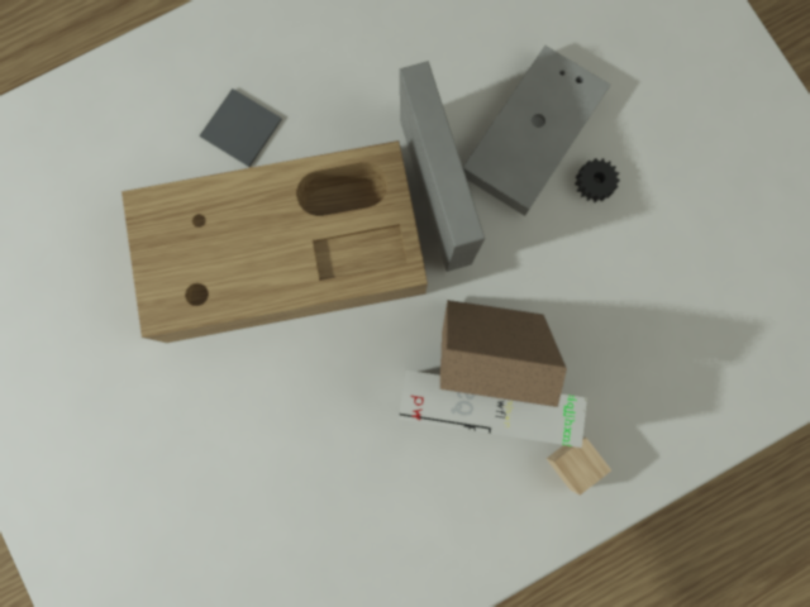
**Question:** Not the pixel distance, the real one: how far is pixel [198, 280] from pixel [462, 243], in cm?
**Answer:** 19

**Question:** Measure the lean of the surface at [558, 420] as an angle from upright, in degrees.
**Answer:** 90

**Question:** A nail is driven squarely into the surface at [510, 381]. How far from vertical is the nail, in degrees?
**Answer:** 25

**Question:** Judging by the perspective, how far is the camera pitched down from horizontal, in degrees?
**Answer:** 82

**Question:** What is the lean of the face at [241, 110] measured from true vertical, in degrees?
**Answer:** 90

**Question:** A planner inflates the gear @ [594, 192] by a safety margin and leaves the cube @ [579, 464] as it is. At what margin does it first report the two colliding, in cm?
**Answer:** 18

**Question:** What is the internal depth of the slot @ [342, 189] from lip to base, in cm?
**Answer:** 4

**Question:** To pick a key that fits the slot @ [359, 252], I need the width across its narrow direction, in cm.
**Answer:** 3

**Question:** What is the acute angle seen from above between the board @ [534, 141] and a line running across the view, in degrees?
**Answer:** 57

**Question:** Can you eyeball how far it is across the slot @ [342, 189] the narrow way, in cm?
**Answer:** 3

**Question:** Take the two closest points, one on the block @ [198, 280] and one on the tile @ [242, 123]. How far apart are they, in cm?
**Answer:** 2

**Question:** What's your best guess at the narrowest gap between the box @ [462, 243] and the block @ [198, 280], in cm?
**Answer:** 1

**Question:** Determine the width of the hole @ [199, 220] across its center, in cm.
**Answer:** 1

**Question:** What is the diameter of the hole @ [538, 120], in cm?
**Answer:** 1

